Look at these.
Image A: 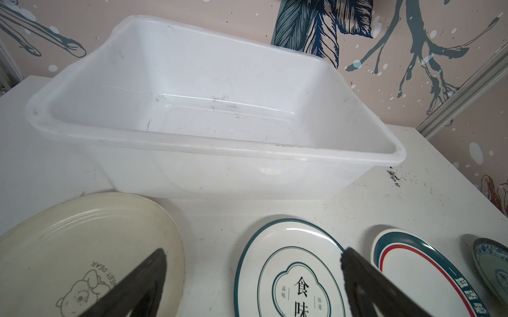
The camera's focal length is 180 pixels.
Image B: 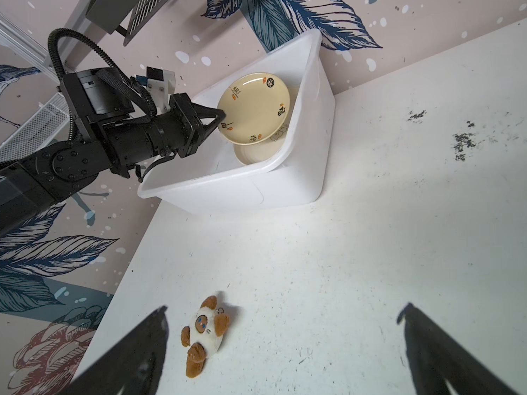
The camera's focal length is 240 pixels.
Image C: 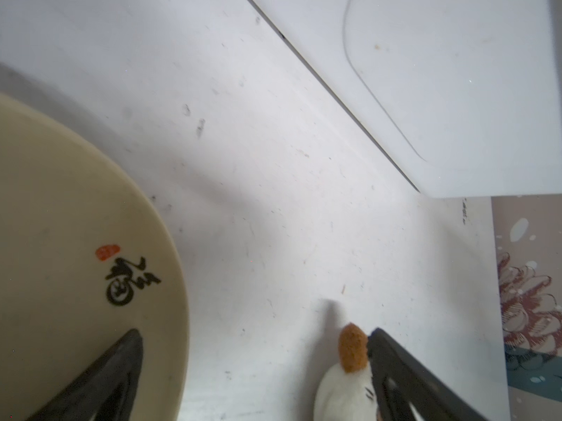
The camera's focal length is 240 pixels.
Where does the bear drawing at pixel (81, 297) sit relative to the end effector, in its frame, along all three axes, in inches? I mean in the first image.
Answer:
Left: 7 inches, then down: 5 inches, then forward: 2 inches.
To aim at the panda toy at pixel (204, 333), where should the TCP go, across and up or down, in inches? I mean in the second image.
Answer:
Left: 5 inches, then down: 11 inches.
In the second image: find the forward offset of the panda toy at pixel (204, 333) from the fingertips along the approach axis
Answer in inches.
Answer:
Approx. 7 inches.
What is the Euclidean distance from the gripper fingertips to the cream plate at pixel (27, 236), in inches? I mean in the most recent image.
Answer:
Approx. 3 inches.
